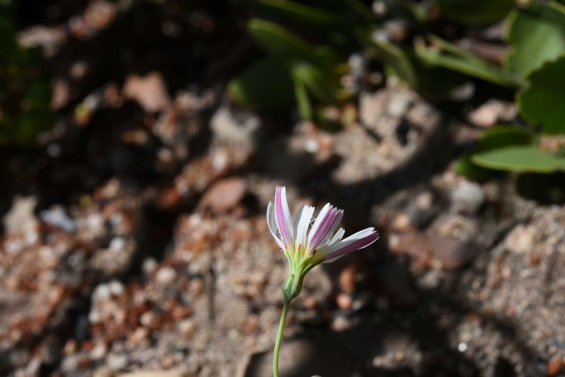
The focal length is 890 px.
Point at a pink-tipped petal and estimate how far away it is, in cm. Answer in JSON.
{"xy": [284, 216], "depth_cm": 19.5}
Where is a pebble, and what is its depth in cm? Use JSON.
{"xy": [234, 125], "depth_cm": 32.8}
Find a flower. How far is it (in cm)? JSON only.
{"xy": [310, 241], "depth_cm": 19.4}
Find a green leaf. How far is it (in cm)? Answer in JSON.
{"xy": [466, 64], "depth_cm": 26.6}
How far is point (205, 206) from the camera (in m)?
0.313
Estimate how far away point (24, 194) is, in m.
0.335
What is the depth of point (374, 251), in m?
0.278
